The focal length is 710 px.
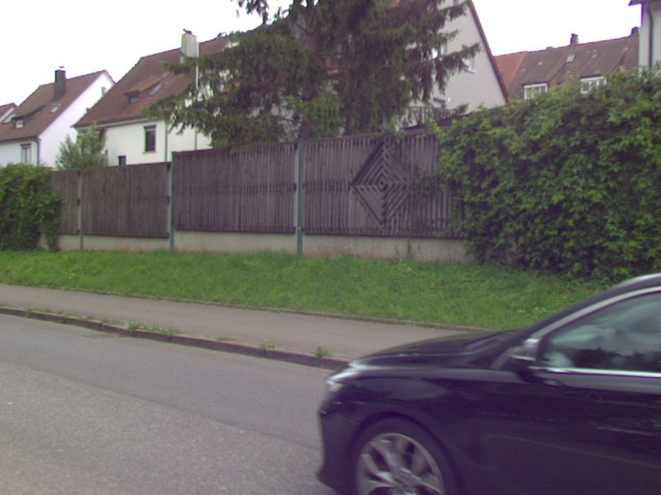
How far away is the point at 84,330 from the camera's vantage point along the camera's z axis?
40.1 ft

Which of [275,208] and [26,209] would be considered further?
[26,209]

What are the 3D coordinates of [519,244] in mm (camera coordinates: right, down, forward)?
(3246, -59, 12055)

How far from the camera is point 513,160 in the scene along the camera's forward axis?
37.6ft

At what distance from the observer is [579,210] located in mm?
10318

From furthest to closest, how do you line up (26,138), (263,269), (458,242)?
(26,138) → (263,269) → (458,242)

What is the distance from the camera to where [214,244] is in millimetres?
18156

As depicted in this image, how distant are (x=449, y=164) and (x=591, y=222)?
2.91 metres

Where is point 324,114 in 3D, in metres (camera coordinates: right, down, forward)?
(-0.12, -2.97, 16.18)

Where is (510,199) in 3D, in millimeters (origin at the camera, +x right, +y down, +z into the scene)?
(2946, -763, 11477)

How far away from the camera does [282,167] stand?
53.1 feet

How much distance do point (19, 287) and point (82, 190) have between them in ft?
13.3

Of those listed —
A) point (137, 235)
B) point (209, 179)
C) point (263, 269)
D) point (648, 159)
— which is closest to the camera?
point (648, 159)

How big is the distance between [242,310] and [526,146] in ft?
19.3

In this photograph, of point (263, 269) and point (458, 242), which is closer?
point (458, 242)

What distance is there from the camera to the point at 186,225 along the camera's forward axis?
18.8 m

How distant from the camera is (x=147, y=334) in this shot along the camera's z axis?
36.4ft

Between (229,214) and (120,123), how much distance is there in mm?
26319

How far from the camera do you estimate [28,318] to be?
1374cm

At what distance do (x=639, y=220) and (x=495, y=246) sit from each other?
2908 mm

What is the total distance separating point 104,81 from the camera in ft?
170

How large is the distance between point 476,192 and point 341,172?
138 inches

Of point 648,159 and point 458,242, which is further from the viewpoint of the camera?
point 458,242
